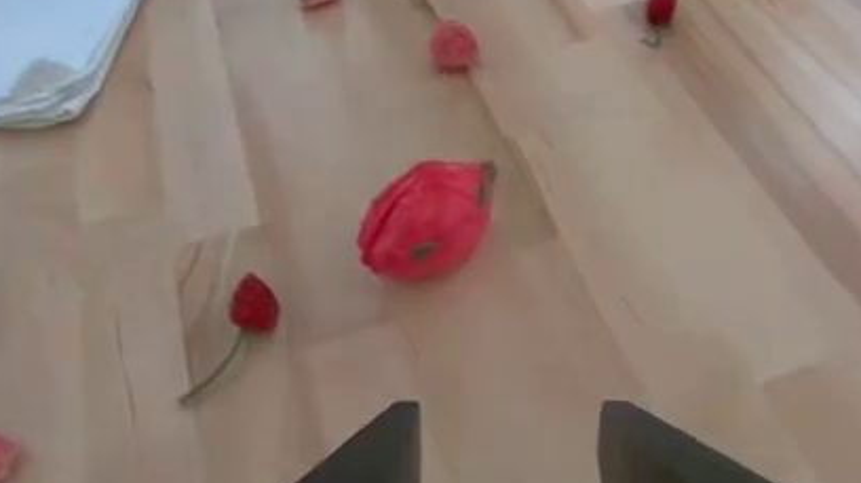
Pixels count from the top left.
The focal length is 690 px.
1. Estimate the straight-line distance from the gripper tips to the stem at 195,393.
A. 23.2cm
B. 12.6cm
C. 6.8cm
A
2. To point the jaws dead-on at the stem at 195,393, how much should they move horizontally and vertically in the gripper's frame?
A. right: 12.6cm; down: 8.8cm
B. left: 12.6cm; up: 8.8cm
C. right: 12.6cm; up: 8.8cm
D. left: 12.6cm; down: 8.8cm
D
